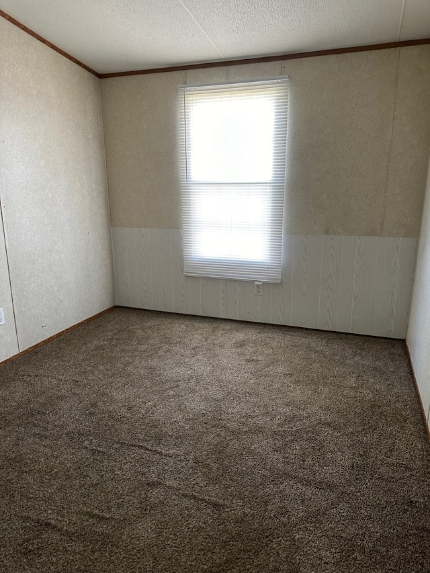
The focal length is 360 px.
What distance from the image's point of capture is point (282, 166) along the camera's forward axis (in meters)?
3.20

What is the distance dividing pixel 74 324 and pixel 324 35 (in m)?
3.26

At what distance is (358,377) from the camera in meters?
2.57

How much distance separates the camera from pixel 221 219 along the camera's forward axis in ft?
11.5

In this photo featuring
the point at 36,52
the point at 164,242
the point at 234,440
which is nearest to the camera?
the point at 234,440

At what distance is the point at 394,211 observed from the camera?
302 centimetres

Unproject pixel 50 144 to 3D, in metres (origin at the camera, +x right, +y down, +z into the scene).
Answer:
(-1.40, -1.22, 3.05)

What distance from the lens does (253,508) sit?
1480 mm

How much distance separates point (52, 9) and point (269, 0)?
1421 millimetres

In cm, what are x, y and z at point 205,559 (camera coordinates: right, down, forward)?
(-3, 98, 127)

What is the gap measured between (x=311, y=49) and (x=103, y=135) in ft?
7.03

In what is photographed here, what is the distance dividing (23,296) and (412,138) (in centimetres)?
337

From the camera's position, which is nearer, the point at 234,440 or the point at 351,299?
the point at 234,440

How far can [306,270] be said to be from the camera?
132 inches

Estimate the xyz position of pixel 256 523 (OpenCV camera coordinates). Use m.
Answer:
(0.16, 0.94, 1.42)

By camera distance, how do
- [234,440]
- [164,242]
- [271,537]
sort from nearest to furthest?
[271,537], [234,440], [164,242]

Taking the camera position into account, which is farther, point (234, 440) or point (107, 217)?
point (107, 217)

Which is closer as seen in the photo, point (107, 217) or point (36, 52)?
point (36, 52)

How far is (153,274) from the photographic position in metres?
3.90

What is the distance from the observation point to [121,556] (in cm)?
129

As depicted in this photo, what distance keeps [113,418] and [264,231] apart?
6.93ft

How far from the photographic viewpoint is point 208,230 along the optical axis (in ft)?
11.7

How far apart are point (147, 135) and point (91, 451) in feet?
9.62
